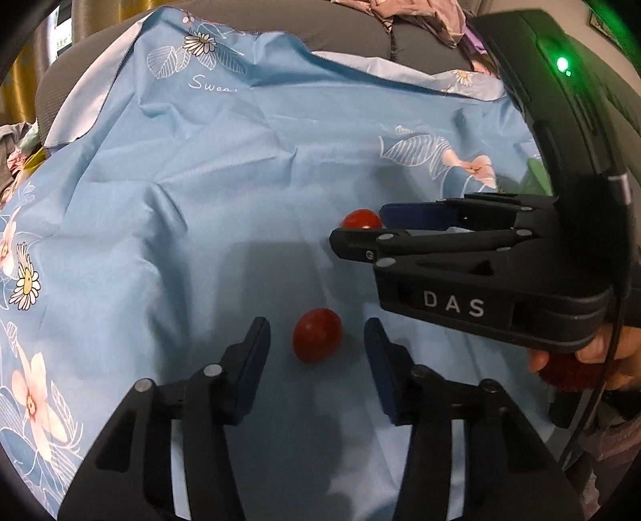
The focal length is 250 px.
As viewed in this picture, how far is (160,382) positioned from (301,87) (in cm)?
43.4

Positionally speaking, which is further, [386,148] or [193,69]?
[193,69]

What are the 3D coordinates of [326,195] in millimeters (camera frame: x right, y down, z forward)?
(4, -54, 194)

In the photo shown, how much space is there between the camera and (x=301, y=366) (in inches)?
4.99

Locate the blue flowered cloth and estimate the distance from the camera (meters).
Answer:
(224,168), 0.161 meters

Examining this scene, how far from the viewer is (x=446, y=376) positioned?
0.433ft

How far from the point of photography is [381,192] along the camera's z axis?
0.20 metres

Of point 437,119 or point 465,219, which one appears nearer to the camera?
point 465,219

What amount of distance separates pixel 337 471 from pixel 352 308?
10.0 centimetres

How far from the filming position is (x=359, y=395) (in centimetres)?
12.1

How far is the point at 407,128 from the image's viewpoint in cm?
29.6

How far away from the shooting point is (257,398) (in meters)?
0.11

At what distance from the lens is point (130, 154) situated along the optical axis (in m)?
0.19

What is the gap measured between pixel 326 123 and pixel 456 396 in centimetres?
28.7

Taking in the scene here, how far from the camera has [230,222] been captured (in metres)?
0.17

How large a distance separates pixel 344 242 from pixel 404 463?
137 millimetres

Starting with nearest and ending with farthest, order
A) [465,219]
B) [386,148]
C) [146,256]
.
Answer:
[146,256] < [465,219] < [386,148]

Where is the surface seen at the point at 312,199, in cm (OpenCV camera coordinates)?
(-0.7, -4.9, 19.0)
